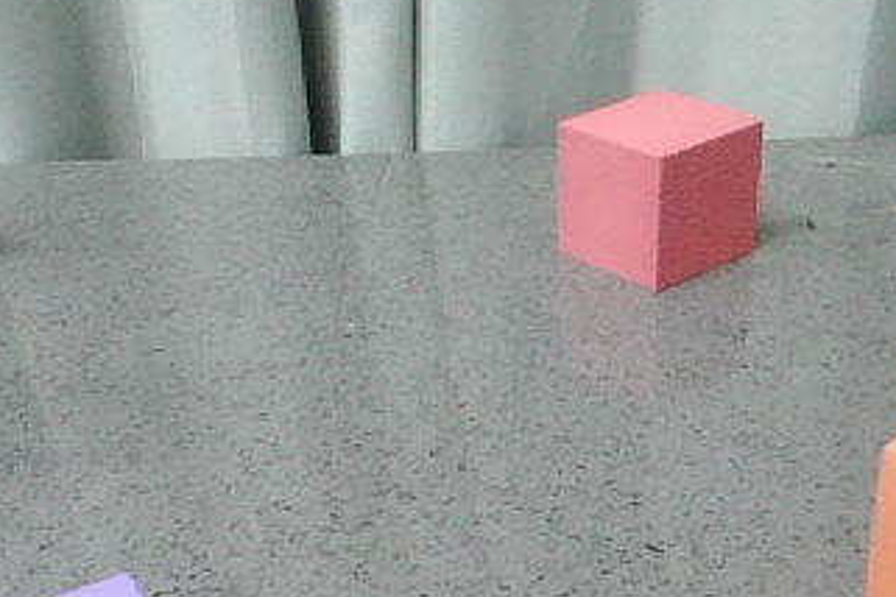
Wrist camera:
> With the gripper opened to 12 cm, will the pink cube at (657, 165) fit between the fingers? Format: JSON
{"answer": true}
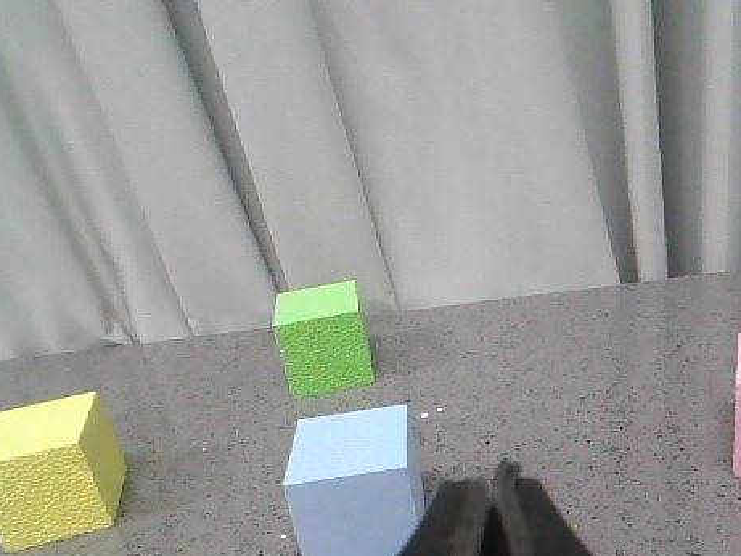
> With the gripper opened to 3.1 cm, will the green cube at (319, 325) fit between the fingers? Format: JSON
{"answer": false}
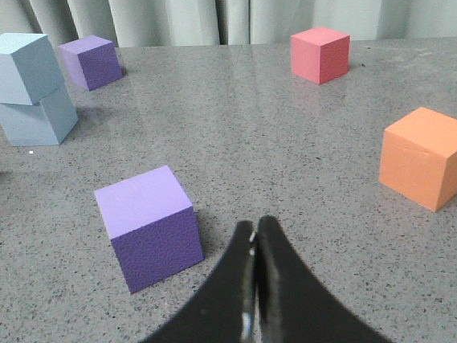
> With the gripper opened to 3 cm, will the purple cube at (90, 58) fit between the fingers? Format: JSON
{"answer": false}
